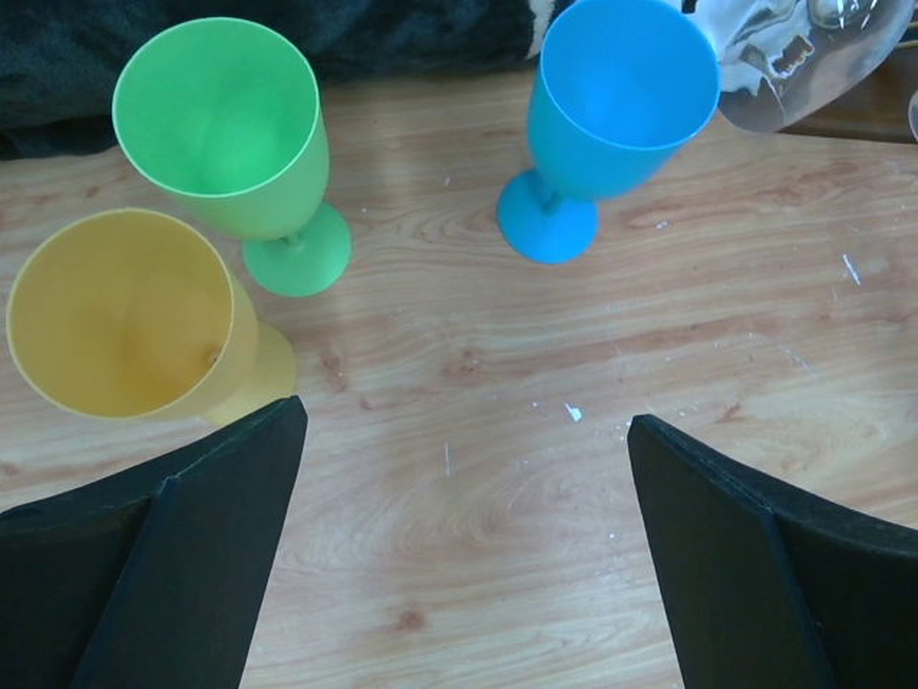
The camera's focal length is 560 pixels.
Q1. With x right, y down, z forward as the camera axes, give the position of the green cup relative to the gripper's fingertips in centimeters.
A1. (-12.8, -14.2, 13.4)

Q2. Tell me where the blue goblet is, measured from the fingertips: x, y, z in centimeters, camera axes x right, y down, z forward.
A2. (8.9, -16.3, 16.0)

